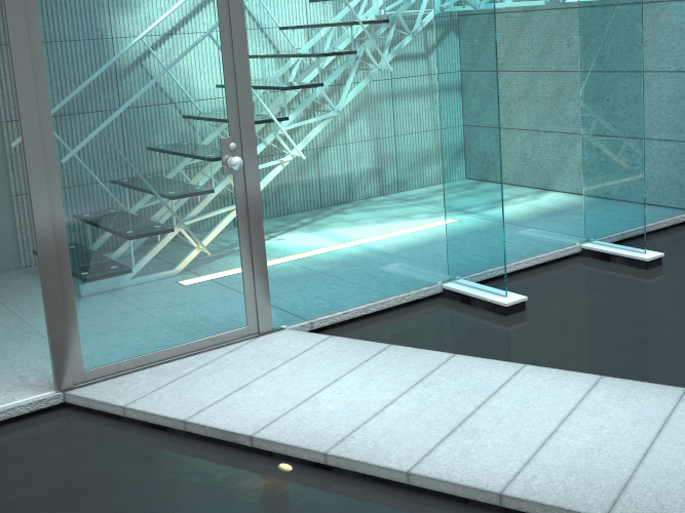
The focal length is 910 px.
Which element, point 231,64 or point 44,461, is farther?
point 231,64

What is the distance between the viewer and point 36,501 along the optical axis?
2642 millimetres

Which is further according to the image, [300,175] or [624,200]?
[624,200]

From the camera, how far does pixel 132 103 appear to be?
10.6 feet

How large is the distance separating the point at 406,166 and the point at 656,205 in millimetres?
1810

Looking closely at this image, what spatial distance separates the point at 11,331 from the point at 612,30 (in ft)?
10.1

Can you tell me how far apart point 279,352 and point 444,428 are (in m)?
0.92

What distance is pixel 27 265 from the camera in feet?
16.7

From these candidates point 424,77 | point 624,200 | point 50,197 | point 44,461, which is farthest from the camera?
point 624,200

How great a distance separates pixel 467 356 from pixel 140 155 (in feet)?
4.53

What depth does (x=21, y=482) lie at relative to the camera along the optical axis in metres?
2.76

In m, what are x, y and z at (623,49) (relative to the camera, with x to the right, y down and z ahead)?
(1.35, -0.99, 4.25)

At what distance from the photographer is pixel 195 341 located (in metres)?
3.54

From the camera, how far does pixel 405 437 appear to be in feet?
8.86

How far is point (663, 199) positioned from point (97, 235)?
3231 mm

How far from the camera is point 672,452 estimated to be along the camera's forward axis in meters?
2.48

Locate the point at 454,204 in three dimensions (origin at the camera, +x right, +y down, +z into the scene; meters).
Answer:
(0.50, -0.23, 4.07)

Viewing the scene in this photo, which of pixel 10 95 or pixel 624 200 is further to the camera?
pixel 10 95

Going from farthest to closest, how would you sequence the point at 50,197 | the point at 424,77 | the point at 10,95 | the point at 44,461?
the point at 10,95
the point at 424,77
the point at 50,197
the point at 44,461

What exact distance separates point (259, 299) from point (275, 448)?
3.28 feet

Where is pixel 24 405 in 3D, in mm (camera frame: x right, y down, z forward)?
(-1080, 504, 3182)

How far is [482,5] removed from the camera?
3.66 m

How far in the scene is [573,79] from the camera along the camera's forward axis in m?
4.48
